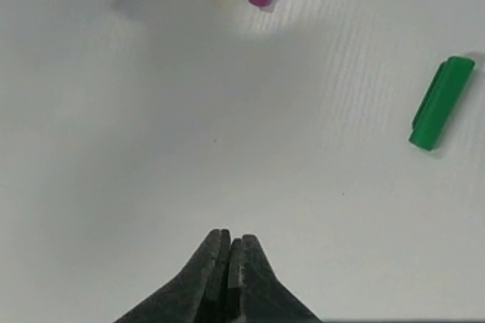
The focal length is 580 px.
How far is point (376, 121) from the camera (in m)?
0.267
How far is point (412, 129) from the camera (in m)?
0.258
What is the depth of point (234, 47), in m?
0.313
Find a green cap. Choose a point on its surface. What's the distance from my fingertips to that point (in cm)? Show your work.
Where the fingertips would meet: at (244, 238), depth ≈ 14.9 cm
Green cap: at (448, 82), depth ≈ 24.4 cm
Forward = object depth − fingertip depth = 24.4 − 14.9 = 9.5 cm
Right of the fingertips ≈ 8.5 cm
Down from the fingertips ≈ -5.5 cm
Distance = √(forward² + right² + down²) = √(9.5² + 8.5² + (-5.5)²) = 13.9 cm
